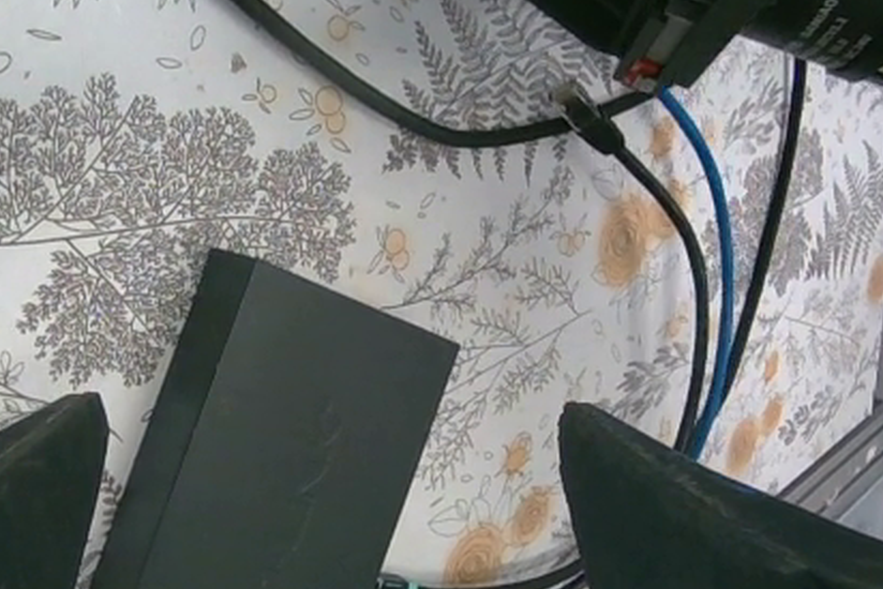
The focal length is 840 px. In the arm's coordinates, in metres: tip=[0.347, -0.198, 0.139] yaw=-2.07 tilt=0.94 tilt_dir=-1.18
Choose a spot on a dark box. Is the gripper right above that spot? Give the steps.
Dark box: pixel (294, 414)
Going straight down, the gripper lands at: (59, 316)
Offset right in the picture: about 0.064 m
Offset up in the picture: about -0.036 m
Picture right, in the arm's axes = (cos(yaw), sin(yaw)) = (cos(-2.07), sin(-2.07)) = (-0.479, -0.878)
Picture up, in the arm's axes = (-sin(yaw), cos(yaw)) = (0.878, -0.479)
Move = offset right * picture right + offset up * picture up = 0.064 * (-0.479, -0.878) + (-0.036) * (0.878, -0.479) = (-0.062, -0.039) m
New position = tip + move = (0.347, -0.198) + (-0.062, -0.039) = (0.285, -0.237) m
Distance to move = sqrt((-0.062)^2 + (-0.039)^2) = 0.073 m
Lined up (within 0.02 m)? 0.073 >= 0.02, so no
